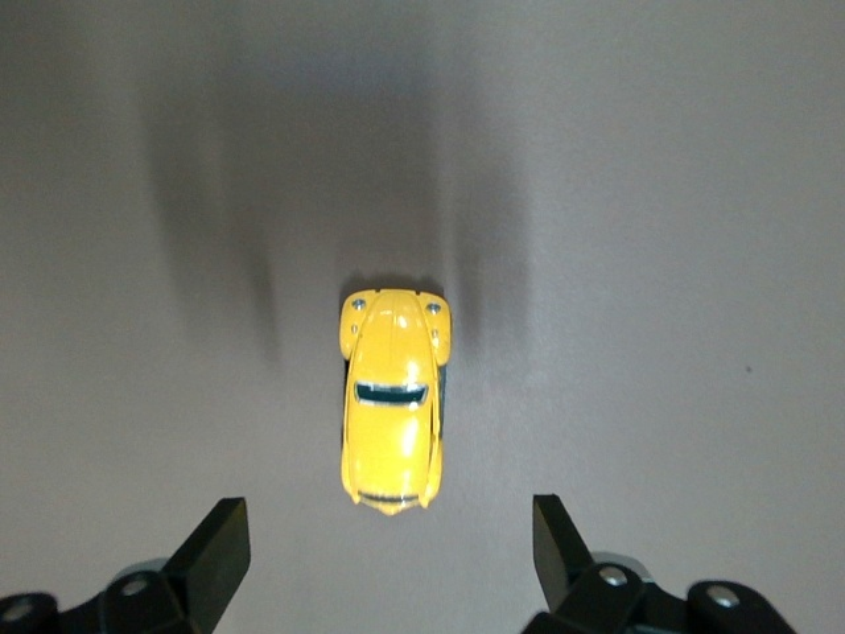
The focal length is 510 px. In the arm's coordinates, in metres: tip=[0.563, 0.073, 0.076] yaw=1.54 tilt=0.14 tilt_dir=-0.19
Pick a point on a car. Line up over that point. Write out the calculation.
Car: pixel (392, 410)
Spot straight below the gripper: (399, 448)
Error right in the image ≈ -0.002 m
Error up in the image ≈ 0.016 m
Image right, in the arm's axes = (cos(yaw), sin(yaw)) = (cos(1.54), sin(1.54)) = (0.031, 1.000)
Image up, in the arm's axes = (-sin(yaw), cos(yaw)) = (-1.000, 0.031)
Move = error right * image right + error up * image up = -0.002 * (0.031, 1.000) + 0.016 * (-1.000, 0.031) = (-0.016, -0.002) m
Goal = tip + move = (0.563, 0.073) + (-0.016, -0.002) = (0.547, 0.071) m
Distance to move = sqrt((-0.016)^2 + (-0.002)^2) = 0.016 m
Already lined up (within 0.02 m)? 0.016 < 0.02, so yes
